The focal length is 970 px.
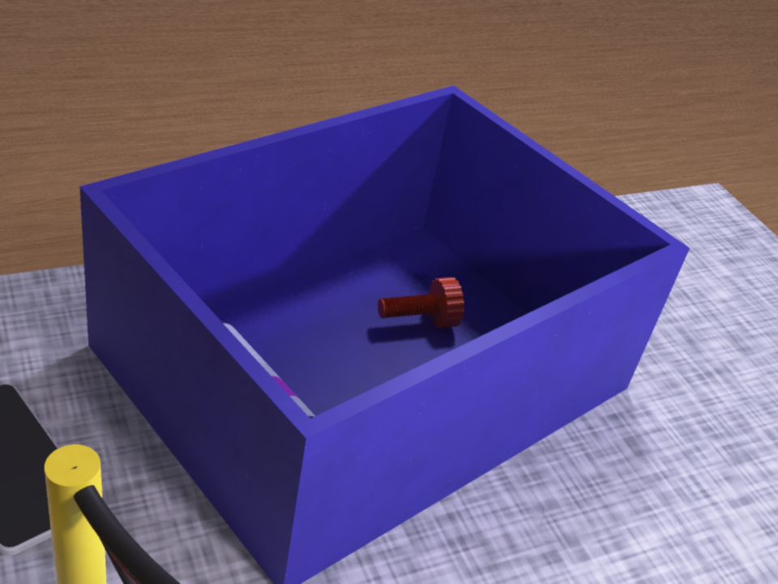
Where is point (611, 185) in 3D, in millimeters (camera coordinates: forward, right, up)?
(2531, 581, 278)

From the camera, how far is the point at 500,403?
751 millimetres

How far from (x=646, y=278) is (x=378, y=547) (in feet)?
1.001

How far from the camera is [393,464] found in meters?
0.691

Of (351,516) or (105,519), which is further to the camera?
(351,516)

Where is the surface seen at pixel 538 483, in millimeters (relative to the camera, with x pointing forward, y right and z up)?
(818, 126, -161)

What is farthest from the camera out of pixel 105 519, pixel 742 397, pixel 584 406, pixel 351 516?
pixel 742 397

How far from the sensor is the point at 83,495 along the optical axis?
1.556ft

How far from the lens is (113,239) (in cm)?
73.1

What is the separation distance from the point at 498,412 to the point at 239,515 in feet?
0.696

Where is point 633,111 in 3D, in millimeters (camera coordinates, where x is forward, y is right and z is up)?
(2874, 724, 535)

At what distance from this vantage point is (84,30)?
2.724m

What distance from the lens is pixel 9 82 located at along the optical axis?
8.049 feet

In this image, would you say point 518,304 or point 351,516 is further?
point 518,304

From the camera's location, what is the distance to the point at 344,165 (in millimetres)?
921

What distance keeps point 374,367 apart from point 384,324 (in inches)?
2.38

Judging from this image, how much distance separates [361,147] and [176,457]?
339 millimetres

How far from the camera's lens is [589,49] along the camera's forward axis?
316.2cm

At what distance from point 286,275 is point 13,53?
1.933 metres

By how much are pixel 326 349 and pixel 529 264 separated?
22.1 centimetres

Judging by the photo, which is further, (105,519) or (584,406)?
(584,406)

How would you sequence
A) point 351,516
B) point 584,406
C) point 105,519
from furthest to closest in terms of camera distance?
1. point 584,406
2. point 351,516
3. point 105,519

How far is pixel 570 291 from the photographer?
0.926 meters
